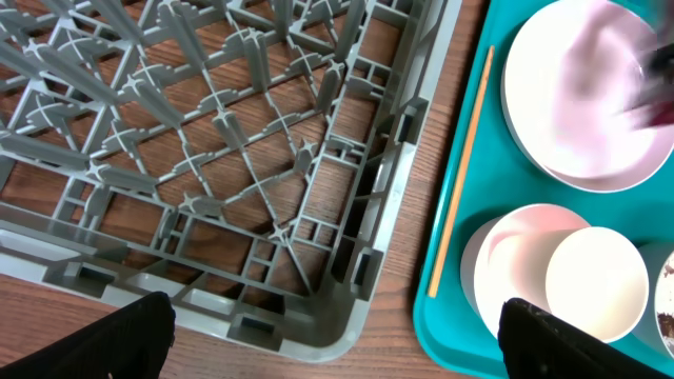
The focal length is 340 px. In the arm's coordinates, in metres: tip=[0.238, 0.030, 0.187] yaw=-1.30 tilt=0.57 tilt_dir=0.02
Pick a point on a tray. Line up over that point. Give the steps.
Tray: at (509, 184)
Where the gripper would land: (300, 253)
Gap right in the picture: about 0.193 m
Gap up in the picture: about 0.063 m
Picture right, in the arm's axes = (cos(yaw), sin(yaw)) = (cos(-1.30), sin(-1.30)) = (0.267, -0.964)
Picture up, in the arm's axes = (-sin(yaw), cos(yaw)) = (0.964, 0.267)
Move = gap right * picture right + gap up * picture up = 0.193 * (0.267, -0.964) + 0.063 * (0.964, 0.267) = (0.112, -0.169) m
Goal = tip + move = (0.238, 0.030) + (0.112, -0.169) = (0.350, -0.139) m
Length of the move = sqrt(0.112^2 + (-0.169)^2) = 0.203 m
Lined up before moving (within 0.02 m)? 0.203 >= 0.02, so no
